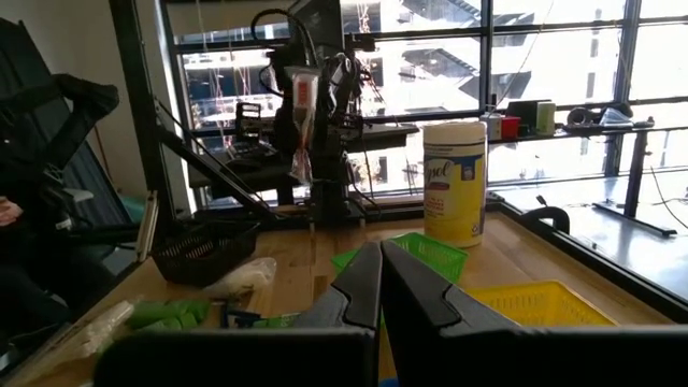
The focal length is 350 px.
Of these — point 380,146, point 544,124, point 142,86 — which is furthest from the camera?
point 544,124

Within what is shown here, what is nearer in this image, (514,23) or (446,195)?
(446,195)

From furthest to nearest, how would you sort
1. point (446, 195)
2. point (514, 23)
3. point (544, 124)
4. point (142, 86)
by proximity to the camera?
point (514, 23) > point (544, 124) > point (142, 86) > point (446, 195)

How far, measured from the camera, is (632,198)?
286.5cm

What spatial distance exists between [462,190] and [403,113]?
315.5 centimetres

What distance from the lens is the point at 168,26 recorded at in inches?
125.45

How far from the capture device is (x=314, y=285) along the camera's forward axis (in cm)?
51.9

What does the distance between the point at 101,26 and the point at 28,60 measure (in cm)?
64.3

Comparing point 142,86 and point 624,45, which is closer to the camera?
point 142,86

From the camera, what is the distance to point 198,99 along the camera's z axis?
3.407m

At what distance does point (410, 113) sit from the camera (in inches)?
142.13

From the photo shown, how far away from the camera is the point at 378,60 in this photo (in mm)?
3510

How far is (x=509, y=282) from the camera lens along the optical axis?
1.603 feet

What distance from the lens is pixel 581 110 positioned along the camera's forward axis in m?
2.556

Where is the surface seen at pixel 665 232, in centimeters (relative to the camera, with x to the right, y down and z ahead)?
(232.6, 28.5, 254.1)

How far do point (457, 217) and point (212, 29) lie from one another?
11.153 feet

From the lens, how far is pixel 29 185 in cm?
68.7

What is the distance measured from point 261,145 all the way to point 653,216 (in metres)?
3.197

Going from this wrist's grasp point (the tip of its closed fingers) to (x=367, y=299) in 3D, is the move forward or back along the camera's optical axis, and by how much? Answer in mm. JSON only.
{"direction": "back", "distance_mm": 41}

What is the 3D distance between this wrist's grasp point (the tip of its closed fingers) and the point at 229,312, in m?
0.389

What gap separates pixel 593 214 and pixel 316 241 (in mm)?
3248

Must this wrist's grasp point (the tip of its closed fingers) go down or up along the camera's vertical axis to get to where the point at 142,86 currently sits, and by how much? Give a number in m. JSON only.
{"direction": "up", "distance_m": 0.225}

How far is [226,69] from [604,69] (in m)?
3.824

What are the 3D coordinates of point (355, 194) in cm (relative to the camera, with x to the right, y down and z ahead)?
(1.1, 0.0, 80.1)

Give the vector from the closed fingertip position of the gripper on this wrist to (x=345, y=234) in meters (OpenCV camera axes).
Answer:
(-0.021, 0.065, 0.604)

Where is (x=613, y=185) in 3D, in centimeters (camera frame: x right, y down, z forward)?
(267.6, -8.8, 351.0)

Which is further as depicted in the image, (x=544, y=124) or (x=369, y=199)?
(x=544, y=124)
